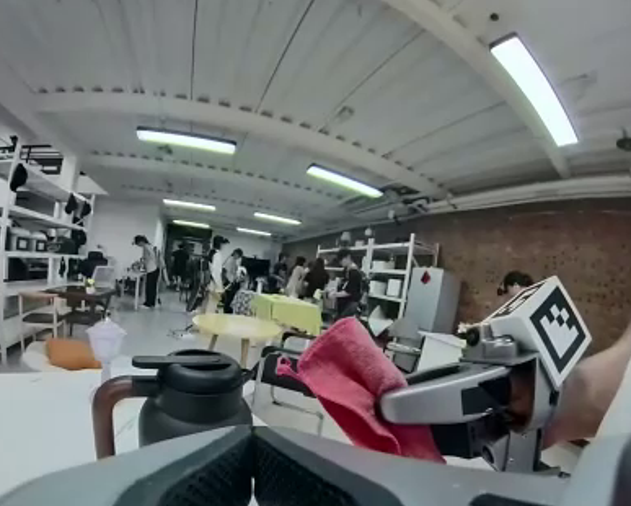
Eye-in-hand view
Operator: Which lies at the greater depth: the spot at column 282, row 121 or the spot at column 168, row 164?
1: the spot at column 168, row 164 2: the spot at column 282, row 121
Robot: 1: the spot at column 168, row 164
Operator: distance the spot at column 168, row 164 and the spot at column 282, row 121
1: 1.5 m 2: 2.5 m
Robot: 2: 2.5 m
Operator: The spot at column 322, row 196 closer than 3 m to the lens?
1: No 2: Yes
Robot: 1: No
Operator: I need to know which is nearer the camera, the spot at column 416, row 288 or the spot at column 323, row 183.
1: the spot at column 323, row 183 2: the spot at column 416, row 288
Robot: 2: the spot at column 416, row 288
